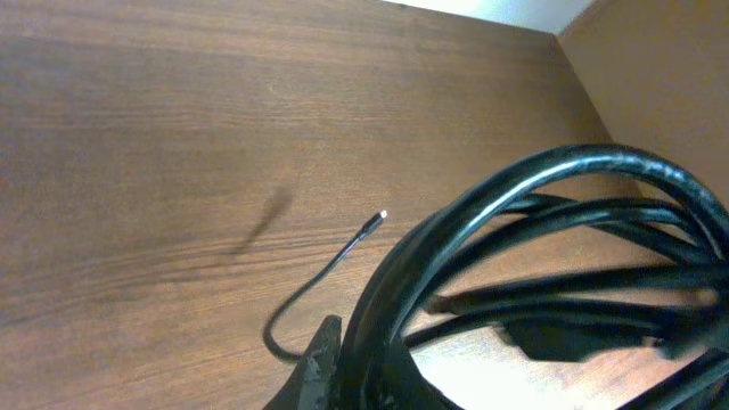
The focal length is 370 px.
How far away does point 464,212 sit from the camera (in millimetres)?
84

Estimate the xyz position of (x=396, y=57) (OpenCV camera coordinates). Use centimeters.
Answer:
(5.1, -23.7, 59.0)

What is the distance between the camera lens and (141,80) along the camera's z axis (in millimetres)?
395

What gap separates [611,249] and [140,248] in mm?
690

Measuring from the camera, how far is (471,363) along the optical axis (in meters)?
0.43

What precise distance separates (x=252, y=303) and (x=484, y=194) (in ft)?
1.03

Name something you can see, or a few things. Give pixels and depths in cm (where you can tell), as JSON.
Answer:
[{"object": "table", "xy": [137, 137], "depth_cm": 36.9}, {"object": "cables", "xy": [535, 182]}]

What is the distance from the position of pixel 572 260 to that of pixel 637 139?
365 mm

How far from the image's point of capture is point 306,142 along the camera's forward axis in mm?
452

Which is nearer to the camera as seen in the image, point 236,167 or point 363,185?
point 236,167

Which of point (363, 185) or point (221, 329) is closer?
point (221, 329)

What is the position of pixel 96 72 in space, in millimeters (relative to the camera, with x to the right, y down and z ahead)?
(-278, -138, 378)

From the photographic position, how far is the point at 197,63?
1.419 feet

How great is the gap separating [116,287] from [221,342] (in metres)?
0.10

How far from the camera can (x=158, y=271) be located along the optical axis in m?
0.33

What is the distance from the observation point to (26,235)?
301mm

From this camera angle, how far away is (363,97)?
0.52 metres

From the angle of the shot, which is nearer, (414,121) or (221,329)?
(221,329)
